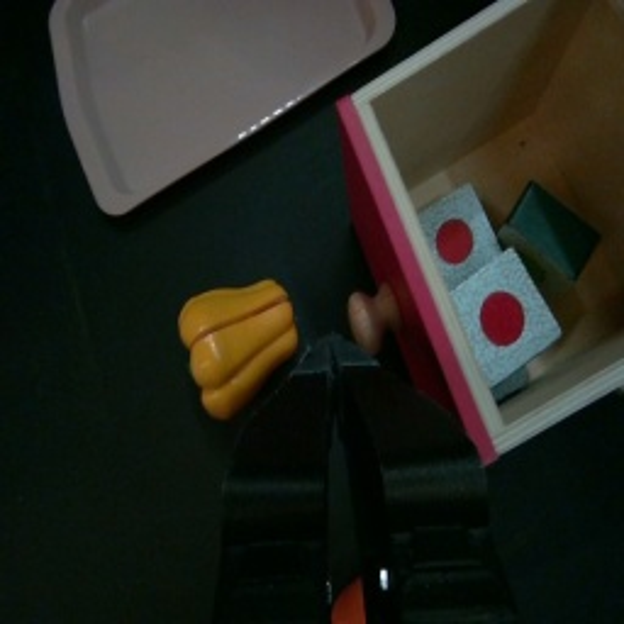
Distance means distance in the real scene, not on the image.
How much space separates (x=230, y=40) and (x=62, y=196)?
0.15 meters

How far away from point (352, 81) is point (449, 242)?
125 mm

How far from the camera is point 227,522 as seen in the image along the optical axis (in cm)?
7.1

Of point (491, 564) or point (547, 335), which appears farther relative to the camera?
point (547, 335)

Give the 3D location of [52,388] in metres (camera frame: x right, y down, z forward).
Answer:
(-0.171, 0.038, 0.248)

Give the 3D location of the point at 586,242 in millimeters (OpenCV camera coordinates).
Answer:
(128, -24, 177)

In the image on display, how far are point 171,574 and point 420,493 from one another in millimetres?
197

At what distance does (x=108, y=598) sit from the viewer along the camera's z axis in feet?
0.71

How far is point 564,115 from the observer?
203 mm

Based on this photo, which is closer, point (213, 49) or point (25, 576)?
point (25, 576)

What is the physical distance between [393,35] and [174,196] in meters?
0.18

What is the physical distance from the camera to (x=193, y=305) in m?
0.21

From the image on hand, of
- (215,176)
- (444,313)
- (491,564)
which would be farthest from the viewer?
(215,176)

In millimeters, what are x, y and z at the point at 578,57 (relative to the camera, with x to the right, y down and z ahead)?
(126, -90, 180)

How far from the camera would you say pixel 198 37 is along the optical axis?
0.29 metres

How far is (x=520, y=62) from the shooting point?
0.18 metres

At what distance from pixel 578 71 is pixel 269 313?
178 mm

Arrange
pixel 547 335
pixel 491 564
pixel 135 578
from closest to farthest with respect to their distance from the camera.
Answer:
pixel 491 564 → pixel 547 335 → pixel 135 578

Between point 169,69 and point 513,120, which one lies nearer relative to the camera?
point 513,120

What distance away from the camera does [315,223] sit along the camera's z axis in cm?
25.2

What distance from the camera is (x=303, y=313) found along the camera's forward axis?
24.0cm

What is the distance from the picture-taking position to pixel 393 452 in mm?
78

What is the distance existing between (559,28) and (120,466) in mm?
291
